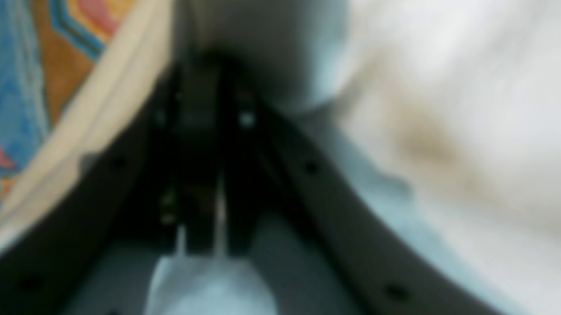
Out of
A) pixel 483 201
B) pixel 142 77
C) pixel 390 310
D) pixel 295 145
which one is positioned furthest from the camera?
pixel 483 201

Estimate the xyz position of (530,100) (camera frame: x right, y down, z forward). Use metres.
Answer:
(0.062, -0.015, 0.123)

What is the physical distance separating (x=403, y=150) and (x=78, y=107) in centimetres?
8.8

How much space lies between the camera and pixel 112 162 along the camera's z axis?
0.081 meters

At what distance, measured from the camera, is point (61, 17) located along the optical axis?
108 mm

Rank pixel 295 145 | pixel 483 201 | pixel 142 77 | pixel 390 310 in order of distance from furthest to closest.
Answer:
pixel 483 201, pixel 142 77, pixel 295 145, pixel 390 310

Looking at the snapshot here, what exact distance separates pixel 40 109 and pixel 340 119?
0.081 meters

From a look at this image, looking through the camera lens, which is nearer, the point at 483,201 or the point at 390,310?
the point at 390,310

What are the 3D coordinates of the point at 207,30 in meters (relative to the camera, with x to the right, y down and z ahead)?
(-0.018, -0.030, 0.104)

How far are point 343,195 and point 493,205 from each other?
0.074m

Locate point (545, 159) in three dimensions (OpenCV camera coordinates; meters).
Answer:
(0.069, 0.000, 0.131)

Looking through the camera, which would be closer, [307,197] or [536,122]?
[307,197]

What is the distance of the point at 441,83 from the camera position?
0.116 meters

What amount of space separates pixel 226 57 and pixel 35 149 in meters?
0.063

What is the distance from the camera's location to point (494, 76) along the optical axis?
0.118m

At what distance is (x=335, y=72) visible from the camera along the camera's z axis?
112 millimetres

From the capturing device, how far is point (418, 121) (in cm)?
12.0

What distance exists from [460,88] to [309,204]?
0.203 feet

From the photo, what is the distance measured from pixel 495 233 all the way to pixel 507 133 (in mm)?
31

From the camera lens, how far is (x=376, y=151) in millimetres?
122

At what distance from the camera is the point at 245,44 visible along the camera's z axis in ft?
0.348

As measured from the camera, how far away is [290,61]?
0.357 ft

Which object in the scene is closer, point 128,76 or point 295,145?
point 295,145
